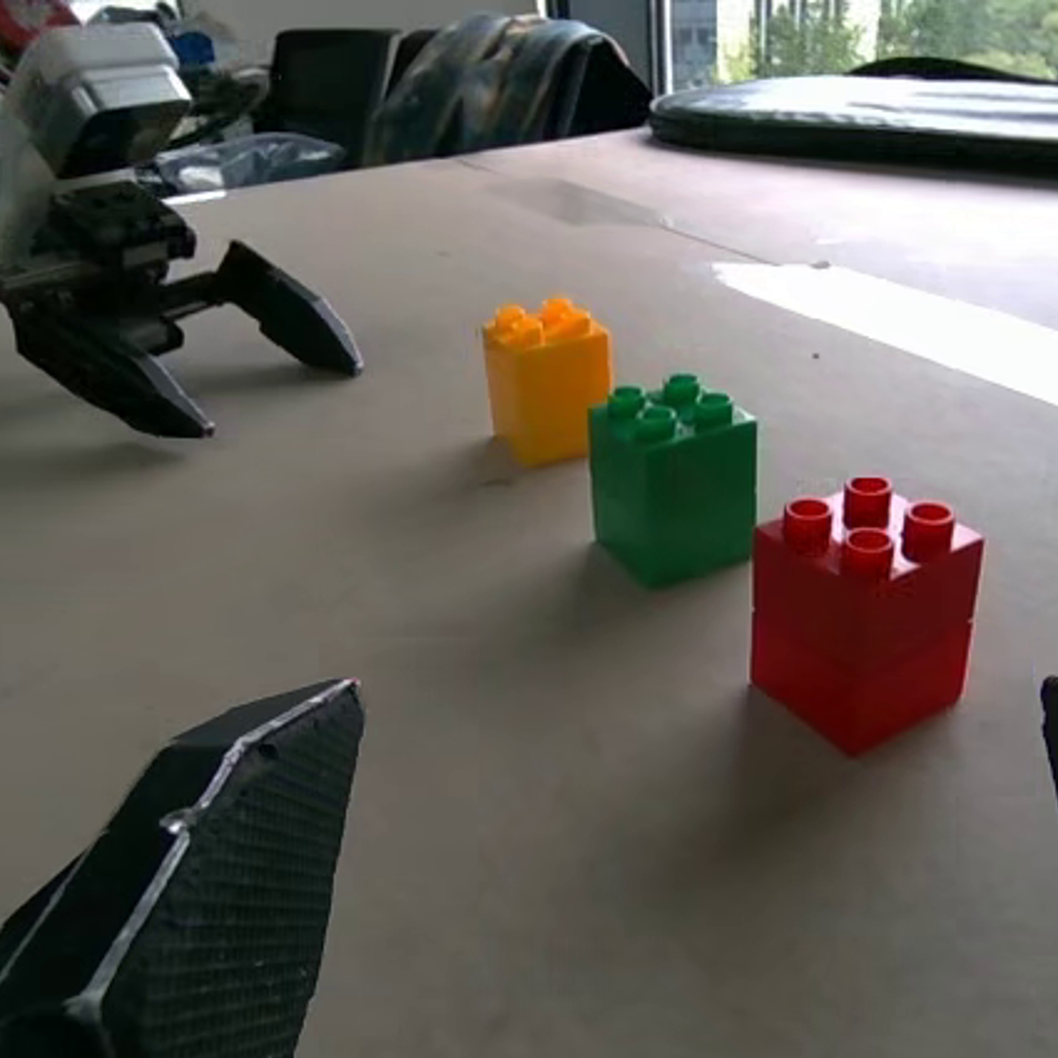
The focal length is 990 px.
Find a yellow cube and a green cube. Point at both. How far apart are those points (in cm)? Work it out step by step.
Yellow cube: pixel (551, 359), depth ≈ 28.4 cm
Green cube: pixel (673, 454), depth ≈ 22.4 cm
Offset in the image plane ≈ 4.8 cm
Depth offset = 28.4 - 22.4 = 6.0 cm
Straight-line distance = √(offset in the image plane² + depth offset²) = √(4.8² + 6.0²) = 7.7 cm
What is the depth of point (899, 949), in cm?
14.6
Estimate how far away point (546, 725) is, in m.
0.194
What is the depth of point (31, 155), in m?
0.316
